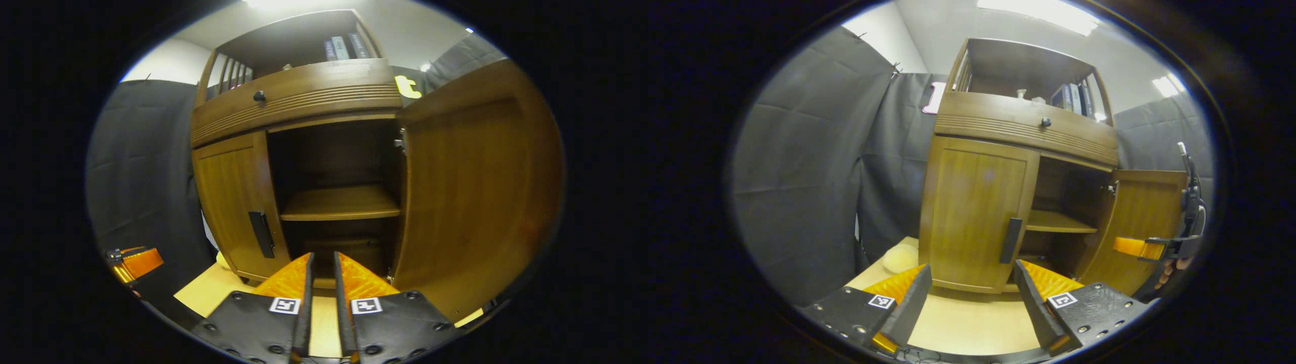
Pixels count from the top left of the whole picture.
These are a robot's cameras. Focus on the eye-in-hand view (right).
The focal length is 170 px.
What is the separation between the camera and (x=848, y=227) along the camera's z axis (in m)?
0.787

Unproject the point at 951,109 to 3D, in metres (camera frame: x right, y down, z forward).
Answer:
(-0.057, -0.242, 0.417)

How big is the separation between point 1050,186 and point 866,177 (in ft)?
3.654

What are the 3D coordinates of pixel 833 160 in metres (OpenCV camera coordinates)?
(-0.781, -0.153, 0.665)

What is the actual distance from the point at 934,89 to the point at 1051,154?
107.0 cm

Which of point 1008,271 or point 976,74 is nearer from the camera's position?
point 1008,271

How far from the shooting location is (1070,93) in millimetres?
545

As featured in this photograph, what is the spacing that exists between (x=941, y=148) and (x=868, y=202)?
849 millimetres

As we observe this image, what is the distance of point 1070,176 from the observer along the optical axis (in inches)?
27.46

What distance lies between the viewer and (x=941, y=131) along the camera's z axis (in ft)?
1.367

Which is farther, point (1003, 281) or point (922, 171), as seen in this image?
point (922, 171)

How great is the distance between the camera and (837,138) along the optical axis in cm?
65.9

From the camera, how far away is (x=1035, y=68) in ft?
2.023

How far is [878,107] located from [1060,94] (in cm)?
118.1

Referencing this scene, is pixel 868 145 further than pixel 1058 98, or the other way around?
pixel 868 145

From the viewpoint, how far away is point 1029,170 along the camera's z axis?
1.350 ft

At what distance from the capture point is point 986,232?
1.388ft

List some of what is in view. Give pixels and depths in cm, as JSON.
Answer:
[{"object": "round knob", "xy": [1046, 121], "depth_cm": 39.6}]
